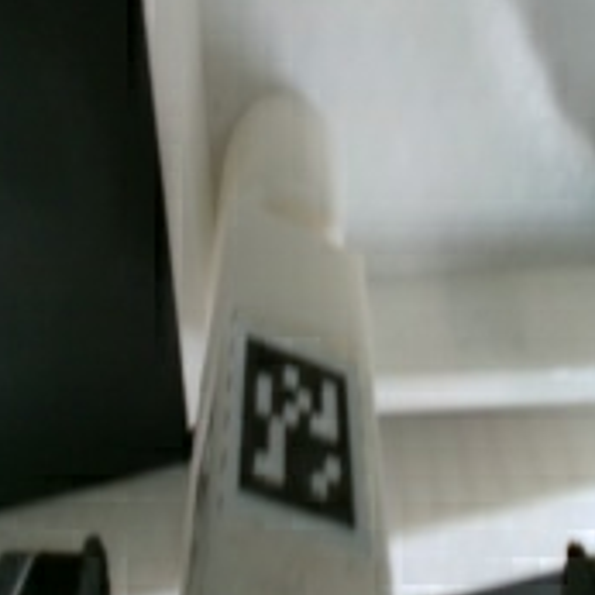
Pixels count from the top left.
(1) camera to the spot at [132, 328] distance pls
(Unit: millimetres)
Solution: About 174mm.
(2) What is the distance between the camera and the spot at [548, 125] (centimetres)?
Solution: About 14.9cm.
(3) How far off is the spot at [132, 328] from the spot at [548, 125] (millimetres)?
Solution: About 128mm.
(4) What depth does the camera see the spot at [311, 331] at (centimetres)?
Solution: About 10.5cm.
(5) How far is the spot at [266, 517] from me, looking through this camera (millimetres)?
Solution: About 84mm.
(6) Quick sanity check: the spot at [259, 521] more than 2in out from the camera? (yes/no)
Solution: Yes.
